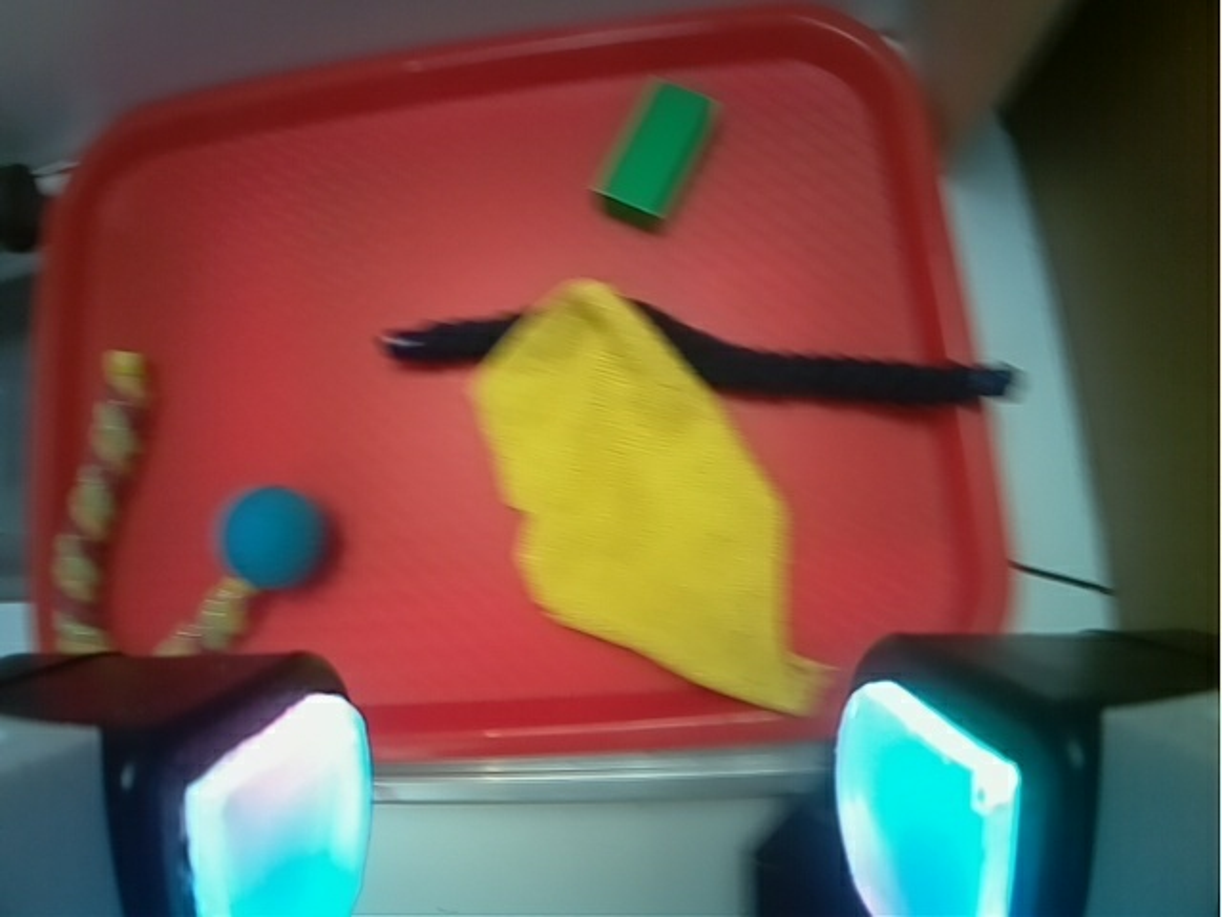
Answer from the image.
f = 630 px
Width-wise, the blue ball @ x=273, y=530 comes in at 4.9 centimetres.
